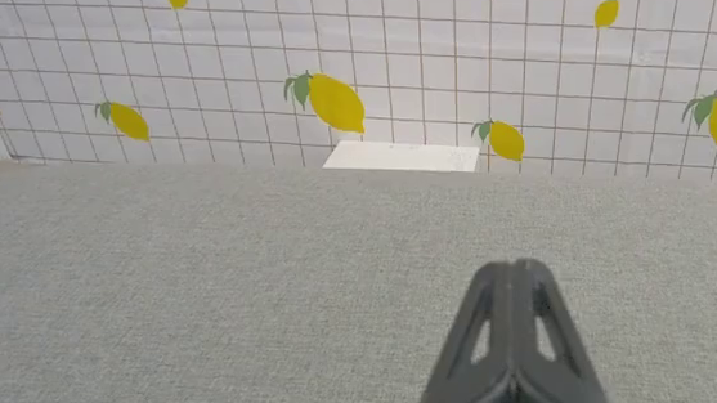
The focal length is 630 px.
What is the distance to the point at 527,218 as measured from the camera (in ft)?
1.189

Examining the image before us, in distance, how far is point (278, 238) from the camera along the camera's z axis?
1.215 feet

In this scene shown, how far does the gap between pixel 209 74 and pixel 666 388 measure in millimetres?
816

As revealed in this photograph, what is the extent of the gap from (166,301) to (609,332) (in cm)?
21.4

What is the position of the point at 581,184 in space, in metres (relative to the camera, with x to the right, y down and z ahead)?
(0.142, -0.012, 0.395)

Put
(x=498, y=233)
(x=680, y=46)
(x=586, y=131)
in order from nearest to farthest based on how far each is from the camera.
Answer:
(x=498, y=233) → (x=680, y=46) → (x=586, y=131)

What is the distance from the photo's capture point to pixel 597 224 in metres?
0.347

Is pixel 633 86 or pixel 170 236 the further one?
pixel 633 86

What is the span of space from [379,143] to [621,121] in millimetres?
339

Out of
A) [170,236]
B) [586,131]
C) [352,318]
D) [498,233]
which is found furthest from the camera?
[586,131]

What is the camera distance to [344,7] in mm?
843

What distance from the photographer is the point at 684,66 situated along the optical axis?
29.78 inches

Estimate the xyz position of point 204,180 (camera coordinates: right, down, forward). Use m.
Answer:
(-0.100, -0.013, 0.448)

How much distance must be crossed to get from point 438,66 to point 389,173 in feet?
1.497

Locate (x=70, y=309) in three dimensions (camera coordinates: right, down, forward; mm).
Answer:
(-139, 54, 340)

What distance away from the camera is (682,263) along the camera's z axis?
30.7cm

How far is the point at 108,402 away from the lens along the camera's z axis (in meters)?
0.281

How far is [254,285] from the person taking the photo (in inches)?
13.19

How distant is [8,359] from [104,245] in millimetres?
90

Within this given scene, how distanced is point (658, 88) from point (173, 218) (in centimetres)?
63.8

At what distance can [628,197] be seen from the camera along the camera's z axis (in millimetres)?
372

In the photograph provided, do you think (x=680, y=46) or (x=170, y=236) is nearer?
(x=170, y=236)
